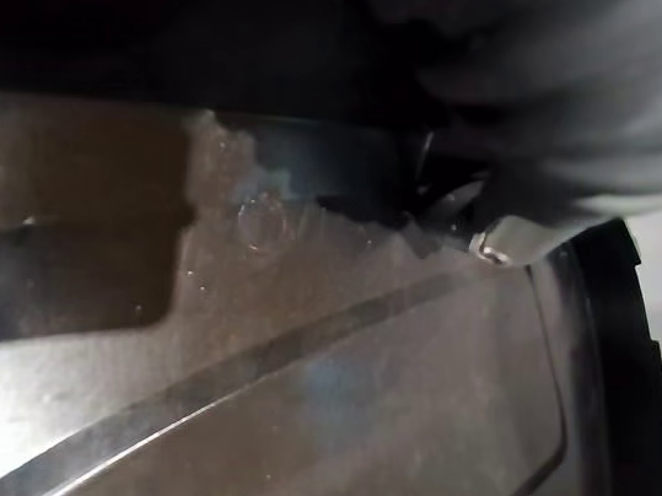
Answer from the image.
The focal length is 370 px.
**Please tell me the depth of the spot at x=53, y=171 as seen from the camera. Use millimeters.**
I'd say 60 millimeters.

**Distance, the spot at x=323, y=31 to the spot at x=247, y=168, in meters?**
Around 0.034 meters.

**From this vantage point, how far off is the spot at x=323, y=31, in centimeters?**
I'd say 8.0 centimeters.

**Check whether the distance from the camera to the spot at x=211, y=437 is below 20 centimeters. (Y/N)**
Y

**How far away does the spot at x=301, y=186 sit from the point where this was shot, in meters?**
It's roughly 0.086 meters from the lens.

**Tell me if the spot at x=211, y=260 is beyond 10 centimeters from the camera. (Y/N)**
N

